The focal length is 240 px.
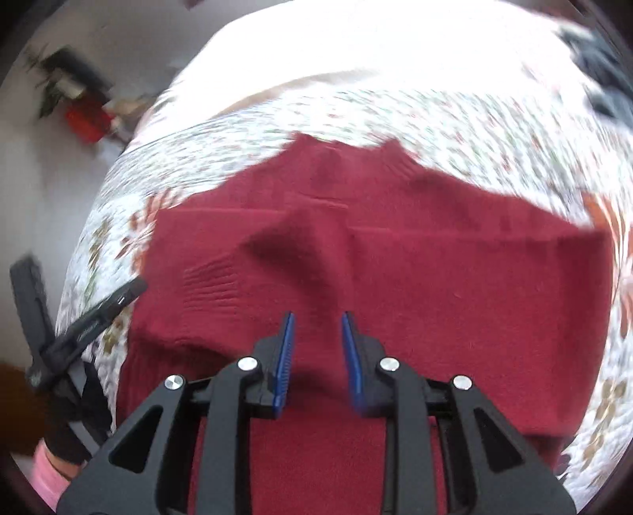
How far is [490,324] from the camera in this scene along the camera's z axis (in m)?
0.132

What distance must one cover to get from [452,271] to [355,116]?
0.213 meters

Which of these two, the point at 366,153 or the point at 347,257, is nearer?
the point at 347,257

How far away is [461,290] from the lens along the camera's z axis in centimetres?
14.9

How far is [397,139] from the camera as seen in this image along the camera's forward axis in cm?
21.9

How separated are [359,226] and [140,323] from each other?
247 millimetres

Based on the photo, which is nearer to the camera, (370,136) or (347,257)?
(347,257)

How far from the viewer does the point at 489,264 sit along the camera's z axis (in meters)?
0.147

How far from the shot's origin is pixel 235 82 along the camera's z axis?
16.09 inches

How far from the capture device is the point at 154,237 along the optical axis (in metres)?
0.261

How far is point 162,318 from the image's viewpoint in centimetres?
20.4

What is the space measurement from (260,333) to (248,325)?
1.2 cm

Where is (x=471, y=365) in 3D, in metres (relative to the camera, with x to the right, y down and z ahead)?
(0.103, 0.071, 0.128)

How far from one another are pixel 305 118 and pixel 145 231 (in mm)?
284

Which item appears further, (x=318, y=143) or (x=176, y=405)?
(x=318, y=143)

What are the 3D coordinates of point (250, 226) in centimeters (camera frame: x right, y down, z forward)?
(-6.2, -3.1, 21.9)

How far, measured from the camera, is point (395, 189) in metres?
0.193
